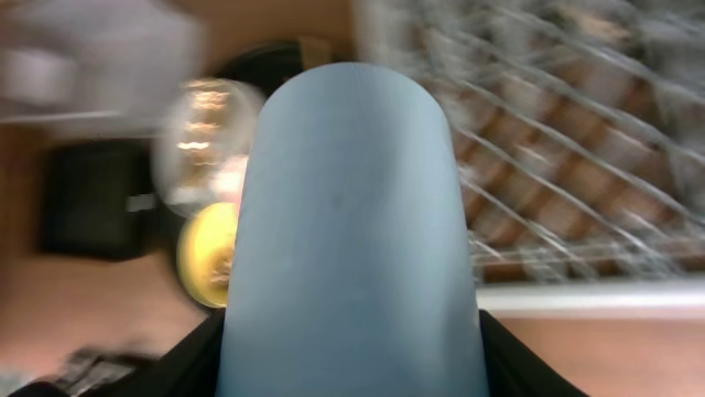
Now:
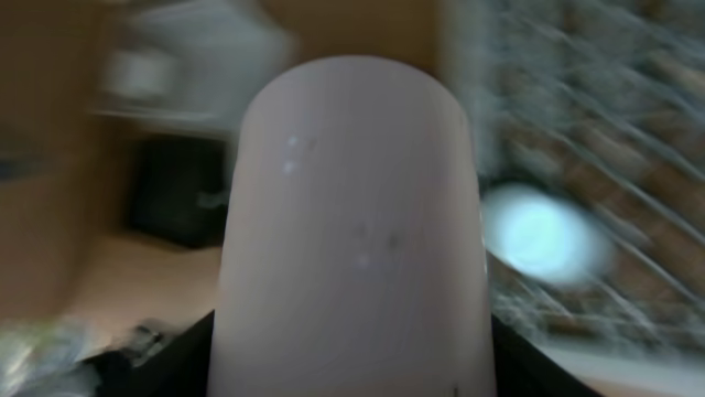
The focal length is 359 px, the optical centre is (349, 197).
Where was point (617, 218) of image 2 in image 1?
[526, 154]
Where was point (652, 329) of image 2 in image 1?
[566, 250]
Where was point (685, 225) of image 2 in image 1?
[582, 150]
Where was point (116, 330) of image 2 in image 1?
[49, 361]
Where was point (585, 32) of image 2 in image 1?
out of view
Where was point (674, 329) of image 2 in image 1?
[583, 246]
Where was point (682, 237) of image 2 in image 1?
[581, 162]
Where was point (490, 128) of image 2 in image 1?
hidden
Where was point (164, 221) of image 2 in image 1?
[88, 233]
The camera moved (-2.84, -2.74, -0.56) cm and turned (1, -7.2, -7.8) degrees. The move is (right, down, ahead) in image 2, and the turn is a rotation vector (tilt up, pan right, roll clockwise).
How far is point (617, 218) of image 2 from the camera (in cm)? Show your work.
In image 1: (526, 154)
Lens distortion: small
Corrected for the turn = (526, 154) rotated by (-1, 7.2, 7.8) degrees = (590, 187)
Disparity in y = 187 - 218 = -31 px
Pixels from centre = 187 - 197 = -10 px
Depth = (focal length * move down - pixels from centre * move ahead) / disparity = (359 * (-2.74) - (-10) * (-0.56)) / (-31) = (-983.66 - 5.6) / (-31) = -989.26 / (-31) = 31.9 cm
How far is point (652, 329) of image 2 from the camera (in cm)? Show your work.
In image 1: (566, 250)
Lens distortion: small
Corrected for the turn = (566, 250) rotated by (-1, 7.2, 7.8) degrees = (623, 296)
Disparity in y = 296 - 329 = -33 px
Pixels from centre = 296 - 197 = 99 px
Depth = (focal length * move down - pixels from centre * move ahead) / disparity = (359 * (-2.74) - 99 * (-0.56)) / (-33) = (-983.66 - (-55.44)) / (-33) = -928.22 / (-33) = 28.1 cm
